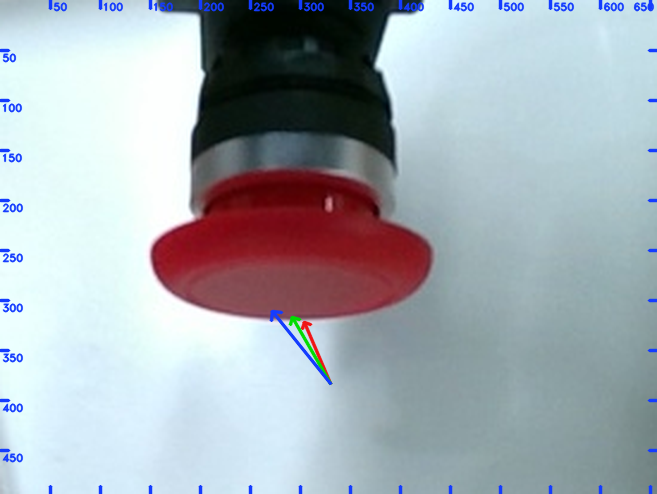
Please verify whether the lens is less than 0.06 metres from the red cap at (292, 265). No
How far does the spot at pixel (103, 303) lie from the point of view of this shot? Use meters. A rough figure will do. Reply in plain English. Approximately 0.26 metres.
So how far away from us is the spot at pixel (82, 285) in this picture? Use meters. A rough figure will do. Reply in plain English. Depth: 0.26 metres.
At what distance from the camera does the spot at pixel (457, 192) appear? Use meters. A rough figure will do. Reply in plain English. The camera is 0.27 metres from the spot at pixel (457, 192).
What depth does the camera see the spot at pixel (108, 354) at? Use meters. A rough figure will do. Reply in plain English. It's about 0.26 metres away.
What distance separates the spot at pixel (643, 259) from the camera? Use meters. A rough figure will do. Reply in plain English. Roughly 0.26 metres.
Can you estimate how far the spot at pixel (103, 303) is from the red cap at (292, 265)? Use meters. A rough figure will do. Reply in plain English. Just about 0.15 metres.
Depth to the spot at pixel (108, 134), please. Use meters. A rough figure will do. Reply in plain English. The depth is 0.27 metres.
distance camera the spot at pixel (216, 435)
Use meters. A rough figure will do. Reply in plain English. It's 0.26 metres away.
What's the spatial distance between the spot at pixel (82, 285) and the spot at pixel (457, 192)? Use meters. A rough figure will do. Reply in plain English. roughly 0.11 metres
